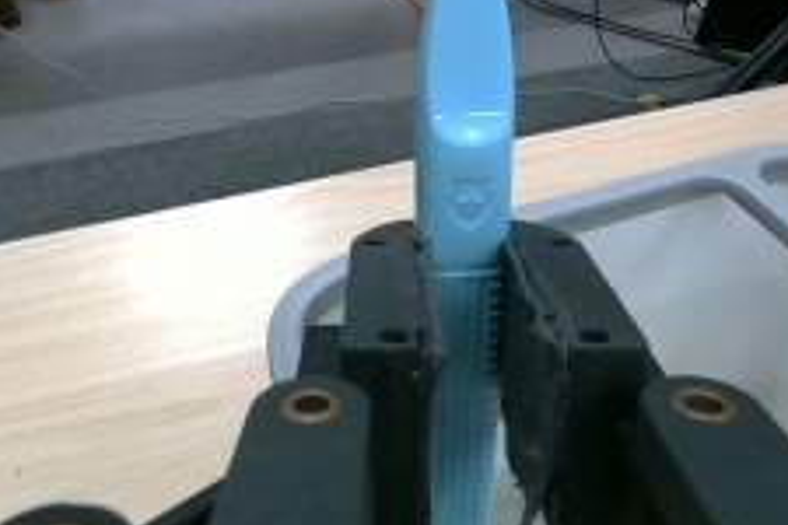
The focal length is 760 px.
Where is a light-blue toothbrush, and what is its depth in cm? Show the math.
Position in the image: (464, 75)
Opposite edges: (420, 195), (511, 198)
Apparent span = √((511 − 420)² + (198 − 195)²) = 91 px
True span ≈ 1.2 cm
Distance = focal length × true span ÷ apparent span = 760 × 1.2 ÷ 91 = 10.0 cm
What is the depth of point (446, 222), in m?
0.097
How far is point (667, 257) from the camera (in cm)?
19.0
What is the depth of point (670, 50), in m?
1.774
